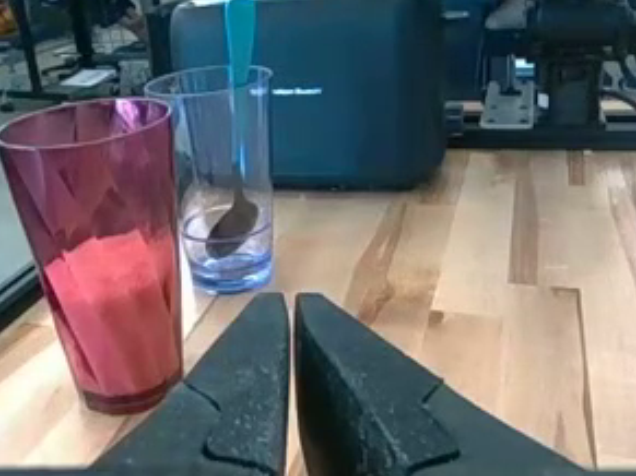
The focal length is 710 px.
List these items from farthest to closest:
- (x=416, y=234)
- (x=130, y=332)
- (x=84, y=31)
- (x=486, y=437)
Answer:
(x=84, y=31), (x=416, y=234), (x=130, y=332), (x=486, y=437)

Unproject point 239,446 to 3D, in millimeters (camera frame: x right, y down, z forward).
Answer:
(-7, 18, 62)

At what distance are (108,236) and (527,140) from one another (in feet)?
1.650

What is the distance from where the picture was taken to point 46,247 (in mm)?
338

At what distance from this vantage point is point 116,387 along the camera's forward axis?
1.243 feet

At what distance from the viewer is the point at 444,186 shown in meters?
0.649

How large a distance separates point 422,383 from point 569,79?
2.271ft

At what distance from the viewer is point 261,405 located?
71 mm

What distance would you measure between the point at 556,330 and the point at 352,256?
157 mm

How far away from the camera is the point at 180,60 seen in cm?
62.7

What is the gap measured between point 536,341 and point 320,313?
354mm

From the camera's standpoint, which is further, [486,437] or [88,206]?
[88,206]

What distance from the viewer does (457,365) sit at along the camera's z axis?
41.1 cm

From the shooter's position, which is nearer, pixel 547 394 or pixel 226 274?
pixel 547 394

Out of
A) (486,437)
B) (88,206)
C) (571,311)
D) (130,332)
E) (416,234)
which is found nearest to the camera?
(486,437)

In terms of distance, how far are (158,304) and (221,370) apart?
305 mm

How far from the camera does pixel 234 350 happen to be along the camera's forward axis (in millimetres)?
84

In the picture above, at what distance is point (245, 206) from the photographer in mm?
479

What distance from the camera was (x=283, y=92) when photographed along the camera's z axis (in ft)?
2.015

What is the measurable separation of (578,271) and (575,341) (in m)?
0.087

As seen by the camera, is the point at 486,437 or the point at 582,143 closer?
the point at 486,437

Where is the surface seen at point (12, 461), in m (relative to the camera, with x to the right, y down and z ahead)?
(-0.158, 0.116, 0.355)

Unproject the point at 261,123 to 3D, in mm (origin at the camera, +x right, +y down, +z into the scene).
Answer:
(-38, -76, 465)
